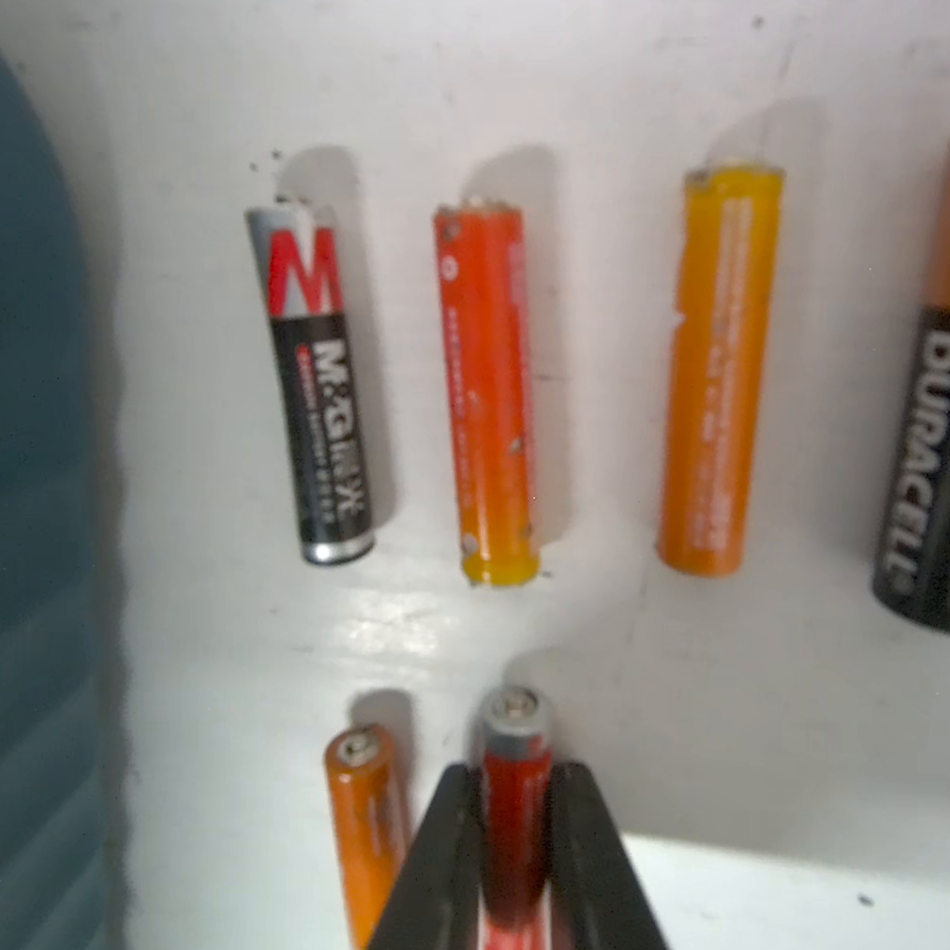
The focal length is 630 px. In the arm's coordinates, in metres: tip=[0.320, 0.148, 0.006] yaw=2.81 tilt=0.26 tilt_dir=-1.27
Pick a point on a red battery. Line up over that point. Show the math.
Red battery: pixel (513, 846)
Going straight down, the gripper lands at: (499, 802)
Offset right in the image ≈ 0.004 m
Offset up in the image ≈ 0.001 m
Image right, in the arm's axes = (cos(yaw), sin(yaw)) = (cos(2.81), sin(2.81)) = (-0.946, 0.326)
Image up, in the arm's axes = (-sin(yaw), cos(yaw)) = (-0.326, -0.946)
Move = offset right × image right + offset up × image up = 0.004 × (-0.946, 0.326) + 0.001 × (-0.326, -0.946) = (-0.004, 0.000) m
Goal = tip + move = (0.320, 0.148) + (-0.004, 0.000) = (0.316, 0.148) m
Distance to move = √((-0.004)² + 0.000²) = 0.004 m
Lined up before the move (within 0.02 m)? 0.004 < 0.02, so yes
